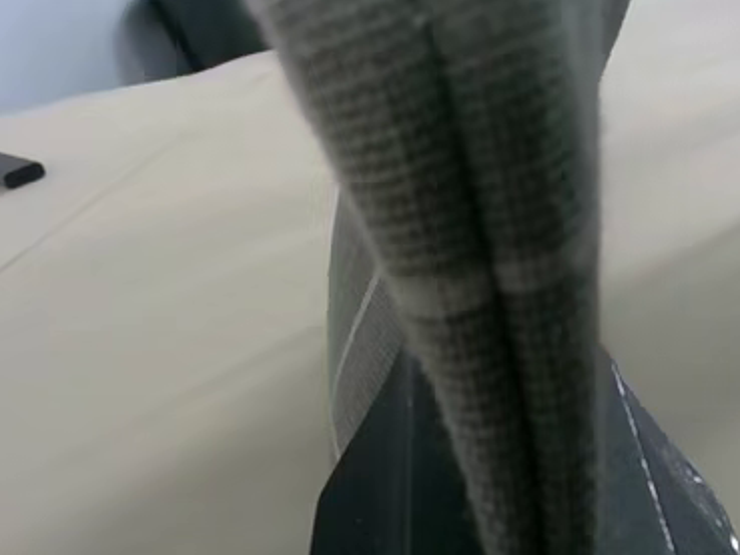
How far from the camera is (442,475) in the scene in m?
0.07

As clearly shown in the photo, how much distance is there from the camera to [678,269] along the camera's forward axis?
23.7cm

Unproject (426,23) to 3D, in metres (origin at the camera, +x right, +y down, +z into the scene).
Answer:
(0.004, -0.017, 0.053)

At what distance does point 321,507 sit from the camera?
2.68 inches

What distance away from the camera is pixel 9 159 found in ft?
1.77

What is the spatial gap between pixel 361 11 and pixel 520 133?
14 millimetres

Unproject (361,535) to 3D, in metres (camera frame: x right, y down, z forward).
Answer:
(-0.001, 0.021, 0.063)

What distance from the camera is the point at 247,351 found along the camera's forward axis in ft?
0.86

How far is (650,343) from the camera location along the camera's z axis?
0.682ft

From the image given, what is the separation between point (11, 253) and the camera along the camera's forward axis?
16.16 inches

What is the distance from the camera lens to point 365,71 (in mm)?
54

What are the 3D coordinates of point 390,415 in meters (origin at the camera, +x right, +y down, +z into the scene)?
(0.002, 0.013, 0.074)

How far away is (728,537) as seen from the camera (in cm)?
6.4
